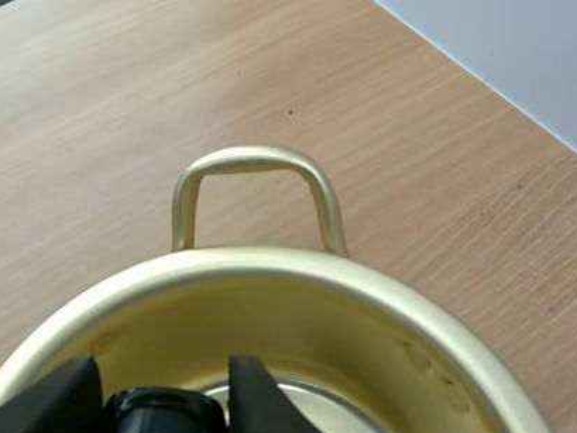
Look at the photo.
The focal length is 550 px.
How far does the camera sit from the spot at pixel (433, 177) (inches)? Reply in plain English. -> The camera depth at the spot at pixel (433, 177) is 10.8 inches.
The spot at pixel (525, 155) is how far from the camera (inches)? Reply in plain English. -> The range from the camera to the spot at pixel (525, 155) is 10.9 inches.
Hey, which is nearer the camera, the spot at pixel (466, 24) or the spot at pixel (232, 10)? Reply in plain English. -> Comparing the spot at pixel (466, 24) with the spot at pixel (232, 10), the nearer to the camera is the spot at pixel (466, 24).
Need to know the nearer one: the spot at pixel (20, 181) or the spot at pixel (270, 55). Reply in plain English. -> Of the spot at pixel (20, 181) and the spot at pixel (270, 55), the camera is closer to the spot at pixel (20, 181).
